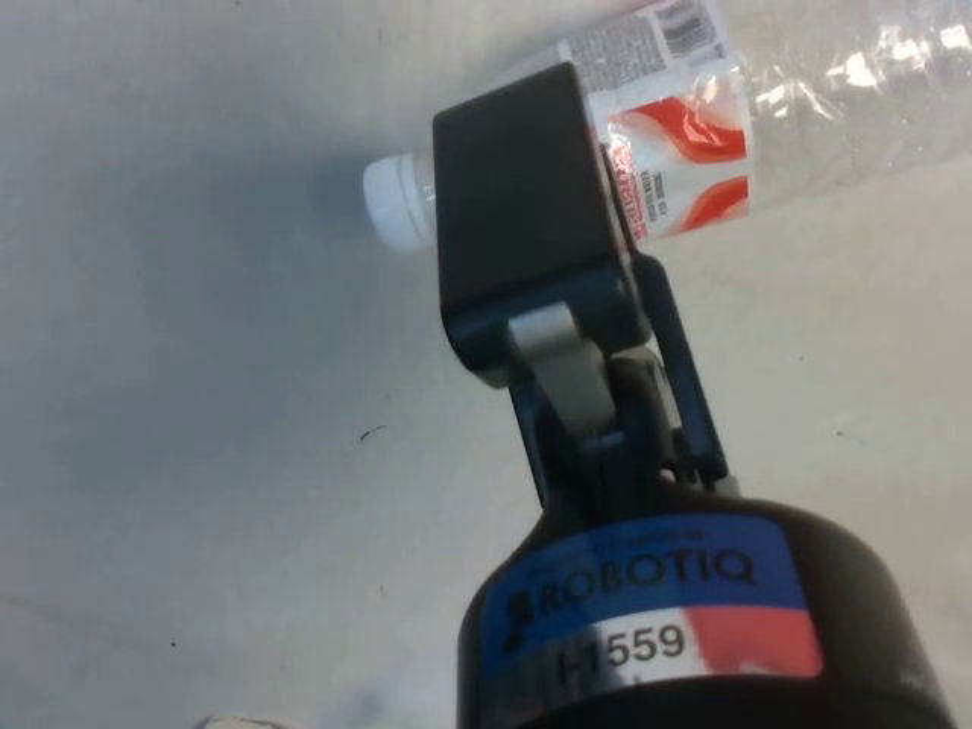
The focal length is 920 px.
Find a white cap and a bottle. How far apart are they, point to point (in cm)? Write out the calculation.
White cap: at (392, 193), depth ≈ 30.2 cm
Bottle: at (734, 110), depth ≈ 26.6 cm
Difference in the image plane ≈ 10.3 cm
Depth difference = 30.2 - 26.6 = 3.6 cm
Total distance = sqrt(difference in the image plane^2 + depth difference^2) = sqrt(10.3^2 + 3.6^2) = 10.9 cm
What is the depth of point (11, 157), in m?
0.331
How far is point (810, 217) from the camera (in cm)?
36.4
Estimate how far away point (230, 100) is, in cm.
32.0
